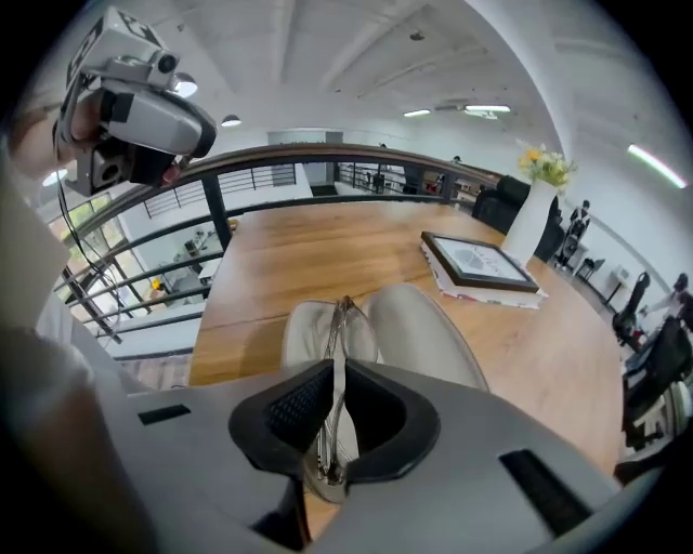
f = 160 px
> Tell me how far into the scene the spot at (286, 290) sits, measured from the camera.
The distance from the camera to the spot at (286, 290) is 9.4 inches.
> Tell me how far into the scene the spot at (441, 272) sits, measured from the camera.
The distance from the camera to the spot at (441, 272) is 10.2 inches.
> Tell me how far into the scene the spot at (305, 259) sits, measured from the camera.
The distance from the camera to the spot at (305, 259) is 12.0 inches.
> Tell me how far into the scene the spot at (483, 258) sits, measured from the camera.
The distance from the camera to the spot at (483, 258) is 10.4 inches.
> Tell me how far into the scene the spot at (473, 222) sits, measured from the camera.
The distance from the camera to the spot at (473, 222) is 24.5 inches.
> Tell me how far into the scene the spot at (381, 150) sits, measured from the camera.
The distance from the camera to the spot at (381, 150) is 24.8 inches.
